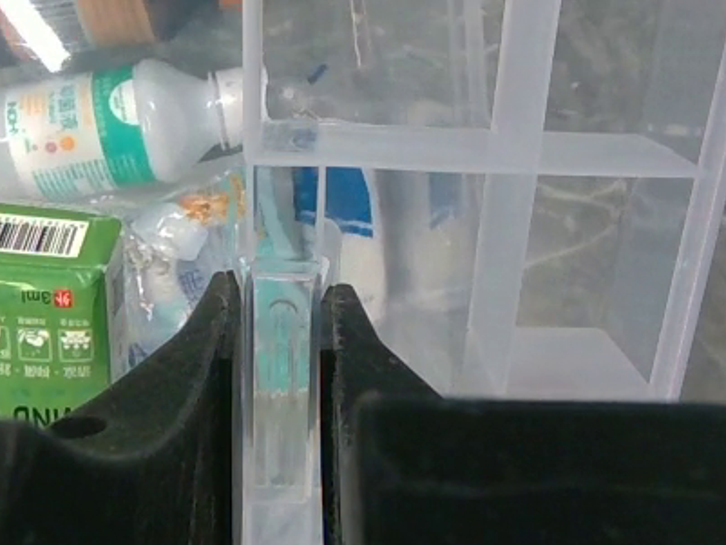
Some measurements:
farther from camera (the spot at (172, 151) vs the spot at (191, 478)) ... spot at (172, 151)
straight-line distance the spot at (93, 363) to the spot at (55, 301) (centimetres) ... 1.5
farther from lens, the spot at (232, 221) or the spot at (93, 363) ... spot at (232, 221)
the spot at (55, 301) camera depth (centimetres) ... 12.9
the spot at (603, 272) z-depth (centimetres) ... 33.6
